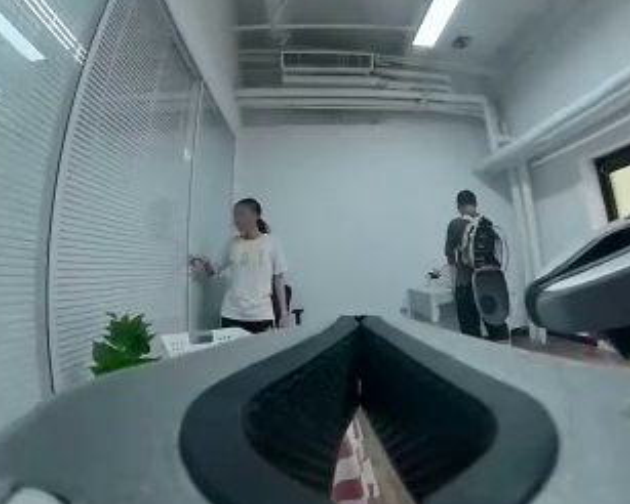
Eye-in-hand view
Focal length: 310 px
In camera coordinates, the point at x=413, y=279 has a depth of 11 ft.
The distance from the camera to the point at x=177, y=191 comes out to 6 ft.
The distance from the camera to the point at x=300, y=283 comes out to 11 ft.
